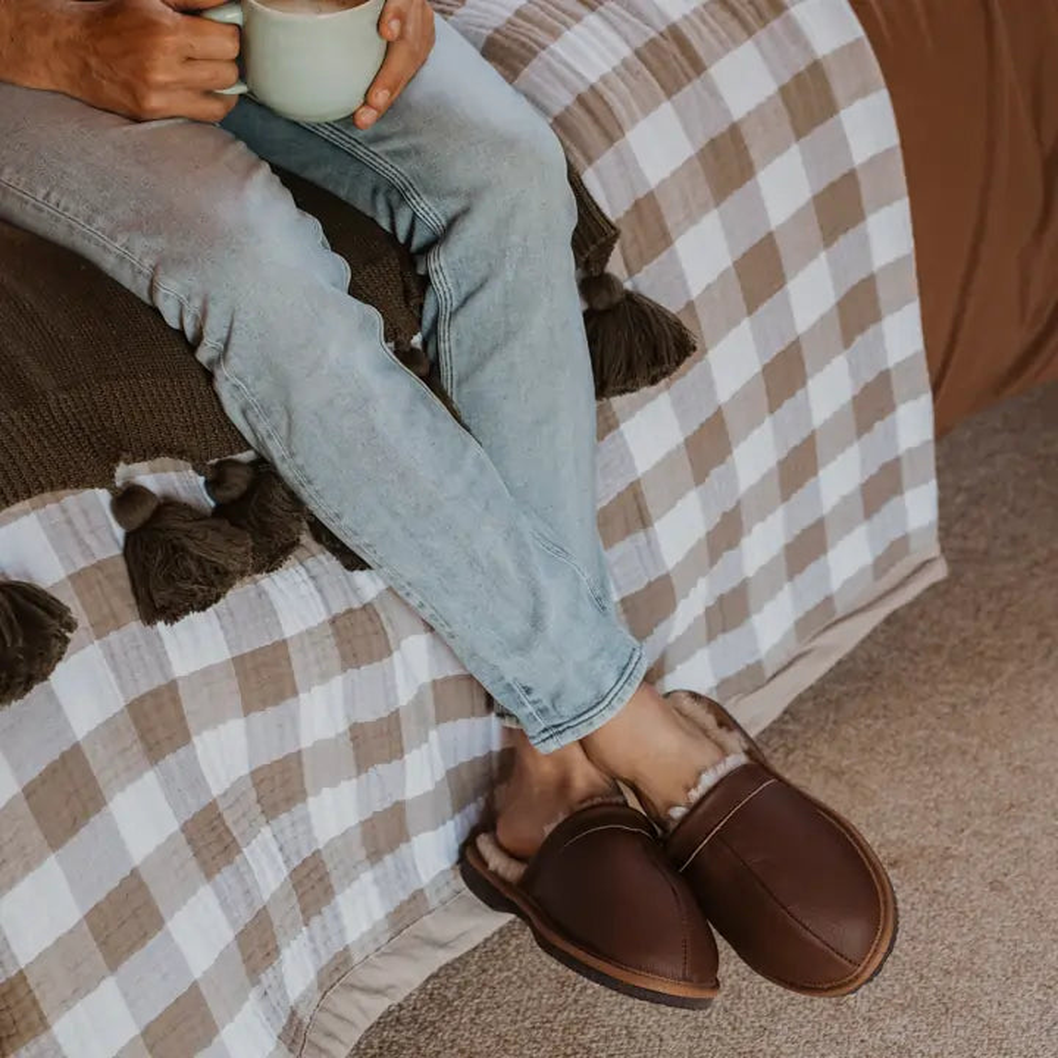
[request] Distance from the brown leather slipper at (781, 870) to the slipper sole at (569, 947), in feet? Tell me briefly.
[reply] 0.6 feet or so.
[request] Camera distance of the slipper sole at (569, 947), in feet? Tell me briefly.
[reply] Approximately 5.5 feet.
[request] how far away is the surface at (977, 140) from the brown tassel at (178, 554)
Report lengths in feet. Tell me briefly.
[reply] Around 3.0 feet, point to point.
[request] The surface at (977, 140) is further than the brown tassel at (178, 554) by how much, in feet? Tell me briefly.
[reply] By about 1.5 feet.
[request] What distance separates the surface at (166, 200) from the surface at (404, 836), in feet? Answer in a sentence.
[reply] That's roughly 1.8 feet.
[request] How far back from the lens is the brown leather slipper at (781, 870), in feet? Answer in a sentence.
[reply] It's roughly 5.5 feet from the lens.
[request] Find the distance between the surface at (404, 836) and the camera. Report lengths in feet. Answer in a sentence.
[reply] The surface at (404, 836) sits about 5.7 feet away.
